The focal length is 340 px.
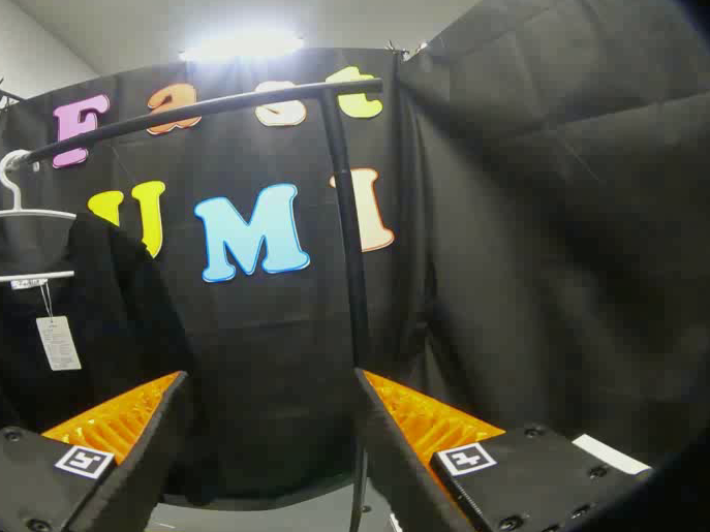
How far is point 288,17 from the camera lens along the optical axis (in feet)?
6.80

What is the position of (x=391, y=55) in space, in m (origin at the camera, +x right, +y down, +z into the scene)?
(0.226, -1.025, 1.181)

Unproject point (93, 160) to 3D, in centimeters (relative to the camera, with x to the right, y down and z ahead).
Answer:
(-95.2, -44.0, 88.5)

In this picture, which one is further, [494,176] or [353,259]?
[494,176]

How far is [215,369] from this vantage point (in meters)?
0.93

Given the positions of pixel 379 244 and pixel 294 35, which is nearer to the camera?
pixel 379 244

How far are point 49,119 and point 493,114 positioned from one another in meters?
1.68

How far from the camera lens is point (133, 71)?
919mm

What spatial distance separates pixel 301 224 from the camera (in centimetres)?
102.9

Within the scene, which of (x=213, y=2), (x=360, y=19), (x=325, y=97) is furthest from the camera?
(x=360, y=19)

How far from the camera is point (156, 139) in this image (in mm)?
962

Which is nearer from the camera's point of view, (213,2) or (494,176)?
(494,176)

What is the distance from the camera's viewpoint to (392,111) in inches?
44.41

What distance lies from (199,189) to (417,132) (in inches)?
31.59

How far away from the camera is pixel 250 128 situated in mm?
1030

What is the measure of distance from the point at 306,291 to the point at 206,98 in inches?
35.43

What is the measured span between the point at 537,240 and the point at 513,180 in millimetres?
192

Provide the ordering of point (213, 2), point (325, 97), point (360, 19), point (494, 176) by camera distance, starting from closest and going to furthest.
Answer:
point (325, 97) < point (494, 176) < point (213, 2) < point (360, 19)

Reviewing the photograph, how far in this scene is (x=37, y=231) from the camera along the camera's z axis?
294 millimetres

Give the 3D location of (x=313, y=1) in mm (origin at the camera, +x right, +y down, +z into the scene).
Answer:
(-153, -2484, 1917)

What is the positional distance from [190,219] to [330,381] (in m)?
0.76

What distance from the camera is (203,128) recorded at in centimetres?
99.5

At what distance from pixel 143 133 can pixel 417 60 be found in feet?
3.69
